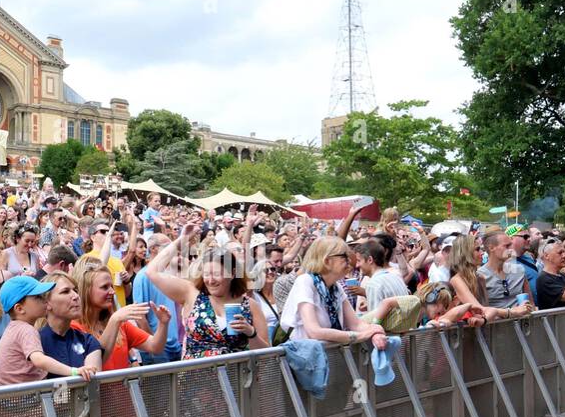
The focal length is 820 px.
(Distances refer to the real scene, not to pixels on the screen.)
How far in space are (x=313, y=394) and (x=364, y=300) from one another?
258cm

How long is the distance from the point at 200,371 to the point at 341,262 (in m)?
1.54

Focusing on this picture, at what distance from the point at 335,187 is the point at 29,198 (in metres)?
43.5

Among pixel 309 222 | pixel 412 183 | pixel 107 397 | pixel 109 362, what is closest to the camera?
pixel 107 397

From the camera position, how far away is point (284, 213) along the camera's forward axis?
46.5 metres

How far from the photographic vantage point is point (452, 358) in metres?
6.39

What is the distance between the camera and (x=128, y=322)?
207 inches

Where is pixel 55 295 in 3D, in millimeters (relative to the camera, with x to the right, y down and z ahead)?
(-1296, 492, 4543)

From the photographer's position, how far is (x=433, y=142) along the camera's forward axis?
5583 centimetres

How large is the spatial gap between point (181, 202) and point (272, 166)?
110 ft

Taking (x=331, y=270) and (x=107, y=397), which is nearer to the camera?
(x=107, y=397)

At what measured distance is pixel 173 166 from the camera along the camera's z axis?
221 feet

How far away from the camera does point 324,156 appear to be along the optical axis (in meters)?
58.8

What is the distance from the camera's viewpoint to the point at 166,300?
713cm

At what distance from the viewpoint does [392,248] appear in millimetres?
8264

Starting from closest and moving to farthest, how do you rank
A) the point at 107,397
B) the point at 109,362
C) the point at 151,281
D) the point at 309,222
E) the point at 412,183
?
the point at 107,397 < the point at 109,362 < the point at 151,281 < the point at 309,222 < the point at 412,183

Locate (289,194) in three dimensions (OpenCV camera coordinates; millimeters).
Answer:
(605, -1185, 77338)

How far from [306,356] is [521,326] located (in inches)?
118

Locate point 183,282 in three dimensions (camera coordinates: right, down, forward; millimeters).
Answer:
(-688, 512, 5586)

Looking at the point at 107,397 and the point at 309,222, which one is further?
the point at 309,222

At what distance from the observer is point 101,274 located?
5110 millimetres

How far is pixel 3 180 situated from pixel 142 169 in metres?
13.5
